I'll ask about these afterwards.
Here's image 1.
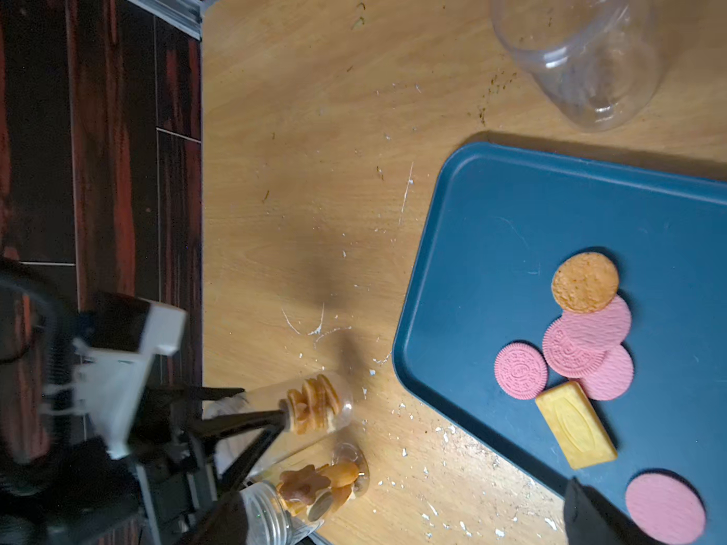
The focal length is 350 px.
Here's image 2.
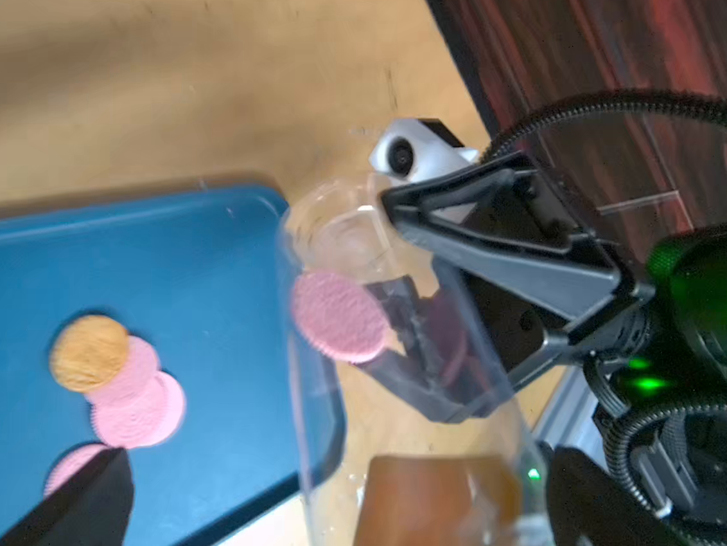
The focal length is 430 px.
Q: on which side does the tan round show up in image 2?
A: left
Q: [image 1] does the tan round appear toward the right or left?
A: right
